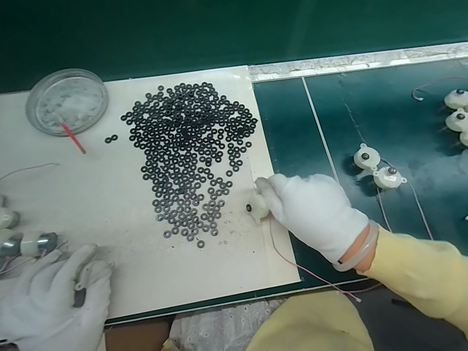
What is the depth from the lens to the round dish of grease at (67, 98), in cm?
34.3
